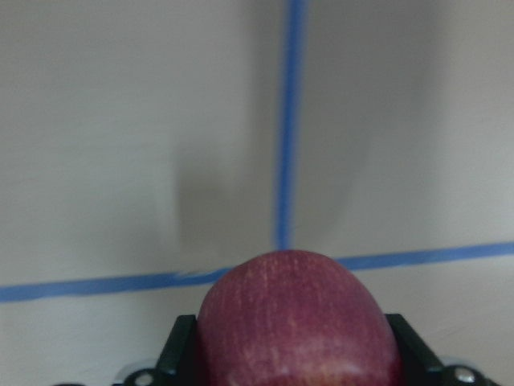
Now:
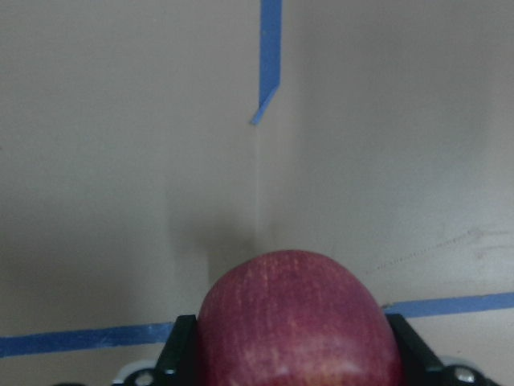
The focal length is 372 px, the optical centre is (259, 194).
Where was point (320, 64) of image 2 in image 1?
out of view
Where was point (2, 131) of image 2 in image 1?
[454, 115]
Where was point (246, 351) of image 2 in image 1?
moved
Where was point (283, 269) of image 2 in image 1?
moved
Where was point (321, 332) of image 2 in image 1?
moved
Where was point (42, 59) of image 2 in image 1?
[482, 69]
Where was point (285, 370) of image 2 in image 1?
moved
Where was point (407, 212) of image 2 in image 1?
out of view
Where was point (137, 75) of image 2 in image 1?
out of view
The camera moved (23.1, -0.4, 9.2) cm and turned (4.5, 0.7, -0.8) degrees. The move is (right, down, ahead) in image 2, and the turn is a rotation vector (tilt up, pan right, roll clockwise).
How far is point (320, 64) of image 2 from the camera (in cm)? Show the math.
Same point in image 1: out of view, so can't triangulate
Estimated depth ≈ 17.5 cm
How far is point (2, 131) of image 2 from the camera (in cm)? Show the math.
Same point in image 1: (454, 115)
Lens distortion: small
With the camera's turn undone = (454, 115) rotated by (-4.5, -0.7, 0.8) degrees = (447, 148)
Shift in x = 447 - 2 = 445 px
Pixels from centre = 447 - 259 = 188 px
Depth = (focal length × move right - pixels from centre × move ahead) / shift = (372 × 23.1 - 188 × 9.2) / 445 = (8593.2 - 1729.6) / 445 = 6863.6 / 445 = 15.4 cm
